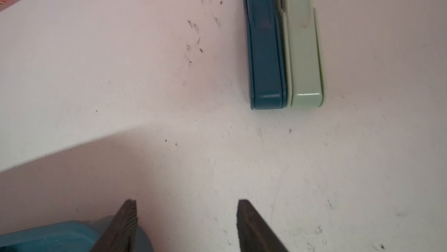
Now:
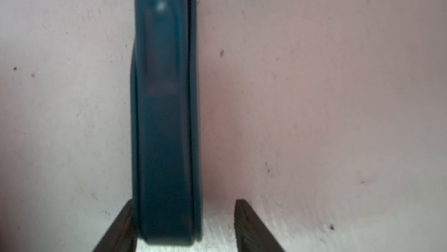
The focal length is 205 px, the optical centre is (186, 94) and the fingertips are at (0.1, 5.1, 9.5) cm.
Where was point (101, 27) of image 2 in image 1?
[215, 117]
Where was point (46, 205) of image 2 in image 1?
[185, 224]
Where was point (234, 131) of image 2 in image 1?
[303, 178]
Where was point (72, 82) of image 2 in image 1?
[199, 148]
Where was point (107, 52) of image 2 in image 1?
[219, 131]
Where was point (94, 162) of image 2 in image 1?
[215, 197]
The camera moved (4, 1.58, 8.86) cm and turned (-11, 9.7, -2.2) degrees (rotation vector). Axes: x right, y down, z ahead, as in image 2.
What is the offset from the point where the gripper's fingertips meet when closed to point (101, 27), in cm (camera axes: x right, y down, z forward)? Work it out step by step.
In image 1: (215, 117)
Lens distortion: small
Corrected for the turn = (215, 117) rotated by (11, -9.7, 2.2) degrees = (180, 78)
Disparity in x = 180 - 101 = 79 px
Pixels from centre = 180 - 186 = -6 px
Depth = (focal length * move right - pixels from centre * move ahead) / disparity = (205 * 4 - (-6) * 8.86) / 79 = (820 - (-53.16)) / 79 = 873.16 / 79 = 11.1 cm
Right of the camera ≈ -4.6 cm
Down from the camera ≈ -3.4 cm
Offset = (right, down, depth) - fingertips = (-4.6, -3.4, 11.1) - (0.1, 5.1, 9.5) = (-4.7, -8.5, 1.6) cm
Between the fingers? no
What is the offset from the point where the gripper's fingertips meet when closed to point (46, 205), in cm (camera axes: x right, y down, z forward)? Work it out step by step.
In image 1: (185, 224)
Lens distortion: small
Corrected for the turn = (185, 224) rotated by (11, -9.7, 2.2) degrees = (148, 175)
Disparity in x = 148 - 46 = 102 px
Pixels from centre = 148 - 186 = -38 px
Depth = (focal length * move right - pixels from centre * move ahead) / disparity = (205 * 4 - (-38) * 8.86) / 102 = (820 - (-336.68)) / 102 = 1156.68 / 102 = 11.3 cm
Right of the camera ≈ -7.7 cm
Down from the camera ≈ 5.7 cm
Offset = (right, down, depth) - fingertips = (-7.7, 5.7, 11.3) - (0.1, 5.1, 9.5) = (-7.8, 0.6, 1.8) cm
Between the fingers? no
